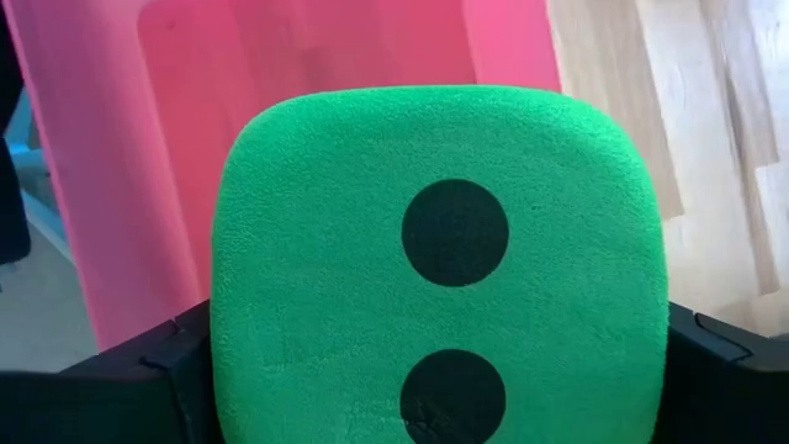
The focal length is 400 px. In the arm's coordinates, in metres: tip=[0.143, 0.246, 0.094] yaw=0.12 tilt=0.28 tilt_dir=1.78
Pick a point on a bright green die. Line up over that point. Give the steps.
Bright green die: at (439, 271)
Spot straight below the gripper: (431, 288)
Offset right in the image ≈ -0.002 m
Offset up in the image ≈ 0.014 m
Image right, in the arm's axes = (cos(yaw), sin(yaw)) = (cos(0.12), sin(0.12)) = (0.993, 0.120)
Image up, in the arm's axes = (-sin(yaw), cos(yaw)) = (-0.120, 0.993)
Move = offset right × image right + offset up × image up = -0.002 × (0.993, 0.120) + 0.014 × (-0.120, 0.993) = (-0.004, 0.014) m
Target = tip + move = (0.143, 0.246) + (-0.004, 0.014) = (0.139, 0.260) m
Length of the move = √((-0.004)² + 0.014²) = 0.015 m
Lined up to begin with (within 0.02 m)? 0.015 < 0.02, so yes
